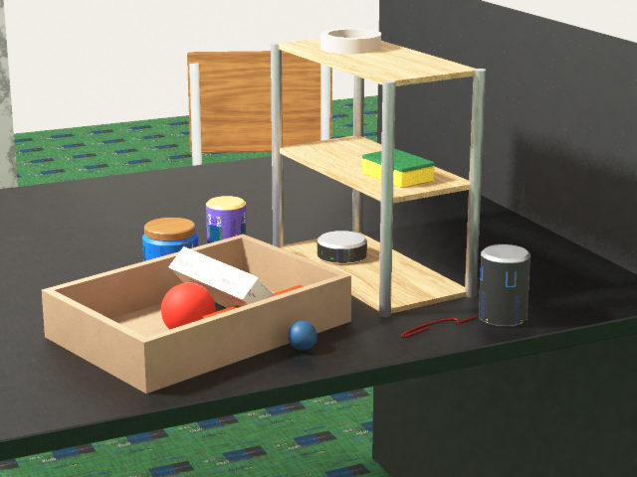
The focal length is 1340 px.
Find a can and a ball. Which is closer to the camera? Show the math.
Can: at (341, 247), depth ≈ 224.0 cm
Ball: at (302, 335), depth ≈ 191.3 cm
Depths: 191.3 < 224.0
Closer to the camera: ball
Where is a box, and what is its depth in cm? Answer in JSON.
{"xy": [219, 279], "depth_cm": 197.3}
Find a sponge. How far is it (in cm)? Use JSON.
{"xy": [403, 168], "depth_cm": 204.9}
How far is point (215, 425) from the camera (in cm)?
348.2
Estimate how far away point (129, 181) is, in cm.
275.1
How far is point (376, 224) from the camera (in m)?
2.49
